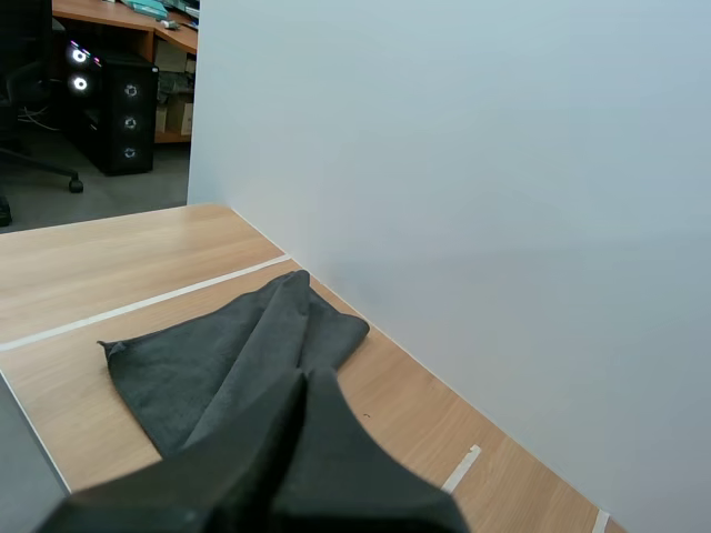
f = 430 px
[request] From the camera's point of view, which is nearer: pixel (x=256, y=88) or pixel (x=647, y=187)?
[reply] pixel (x=647, y=187)
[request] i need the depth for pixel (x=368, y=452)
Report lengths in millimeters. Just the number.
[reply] 70
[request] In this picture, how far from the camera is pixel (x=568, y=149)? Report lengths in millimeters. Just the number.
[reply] 461
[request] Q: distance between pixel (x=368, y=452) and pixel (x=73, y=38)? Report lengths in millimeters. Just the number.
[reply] 2586
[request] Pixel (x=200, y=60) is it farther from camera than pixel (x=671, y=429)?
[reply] yes
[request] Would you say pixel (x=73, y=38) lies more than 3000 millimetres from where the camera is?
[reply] no
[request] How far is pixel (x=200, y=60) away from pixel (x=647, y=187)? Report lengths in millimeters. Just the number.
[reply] 774
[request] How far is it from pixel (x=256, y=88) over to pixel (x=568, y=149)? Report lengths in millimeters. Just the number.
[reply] 525
